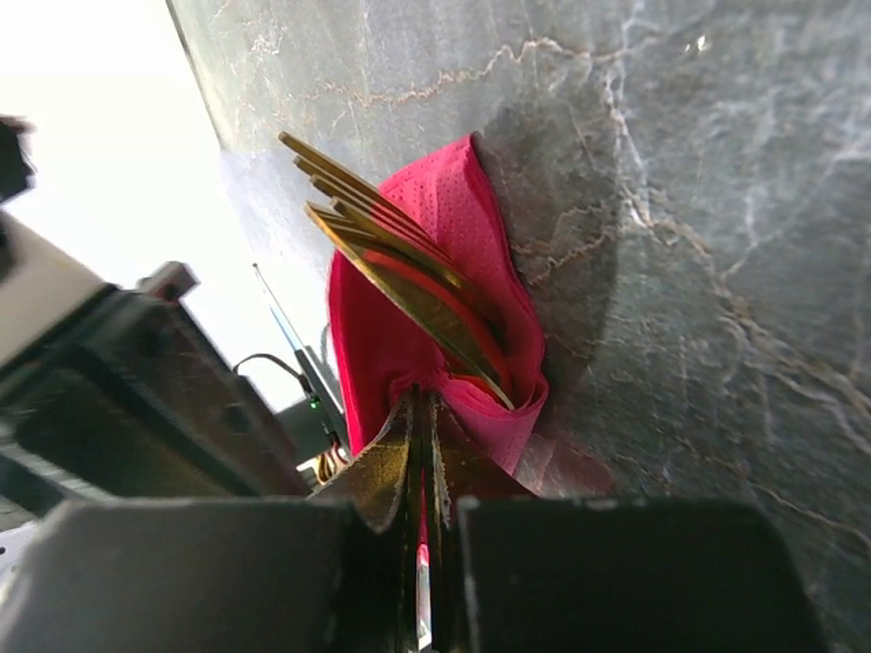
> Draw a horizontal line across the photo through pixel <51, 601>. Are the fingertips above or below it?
Above.
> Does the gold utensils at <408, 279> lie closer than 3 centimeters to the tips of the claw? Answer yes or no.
No.
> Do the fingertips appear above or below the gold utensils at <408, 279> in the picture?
Below.
